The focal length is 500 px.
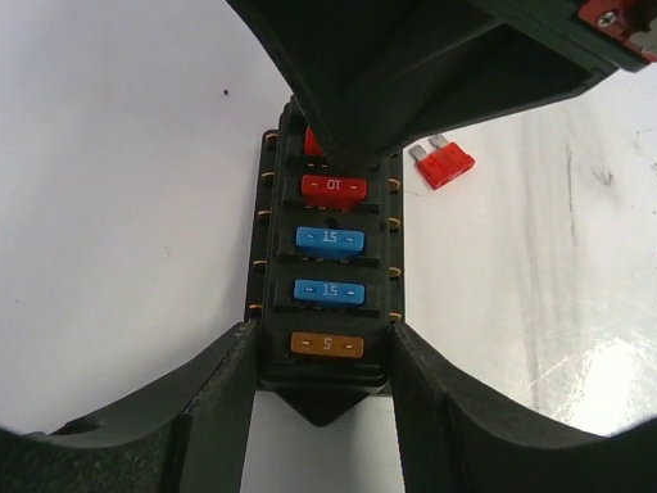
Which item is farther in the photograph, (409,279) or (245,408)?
(409,279)

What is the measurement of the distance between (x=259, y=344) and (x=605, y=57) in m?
0.106

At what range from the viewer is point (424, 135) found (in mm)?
124

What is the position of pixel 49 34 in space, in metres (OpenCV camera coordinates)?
(-0.117, -0.089, 0.211)

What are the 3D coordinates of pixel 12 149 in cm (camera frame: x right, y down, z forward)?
(-12.0, -3.7, 19.0)

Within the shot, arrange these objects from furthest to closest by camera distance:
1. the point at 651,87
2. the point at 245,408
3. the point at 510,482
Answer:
the point at 651,87
the point at 245,408
the point at 510,482

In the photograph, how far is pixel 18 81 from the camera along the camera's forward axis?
7.94 inches

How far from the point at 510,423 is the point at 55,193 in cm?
17.5

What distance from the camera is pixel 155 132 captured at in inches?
7.70

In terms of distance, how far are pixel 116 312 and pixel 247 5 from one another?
0.390ft

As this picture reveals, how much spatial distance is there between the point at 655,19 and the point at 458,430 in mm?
62

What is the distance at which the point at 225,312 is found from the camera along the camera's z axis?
171mm

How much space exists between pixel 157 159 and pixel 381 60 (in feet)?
0.381

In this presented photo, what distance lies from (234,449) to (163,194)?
107 millimetres

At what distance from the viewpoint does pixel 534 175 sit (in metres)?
0.196

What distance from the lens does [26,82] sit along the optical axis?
0.202 meters

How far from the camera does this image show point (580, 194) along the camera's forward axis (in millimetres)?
193

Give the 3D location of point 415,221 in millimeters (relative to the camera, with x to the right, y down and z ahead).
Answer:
(32, -9, 186)

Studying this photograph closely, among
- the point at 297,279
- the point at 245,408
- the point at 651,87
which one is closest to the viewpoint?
the point at 245,408

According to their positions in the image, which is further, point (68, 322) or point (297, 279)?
point (68, 322)

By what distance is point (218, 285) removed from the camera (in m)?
0.174

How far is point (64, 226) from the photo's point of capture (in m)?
0.179

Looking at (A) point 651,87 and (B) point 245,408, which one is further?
(A) point 651,87
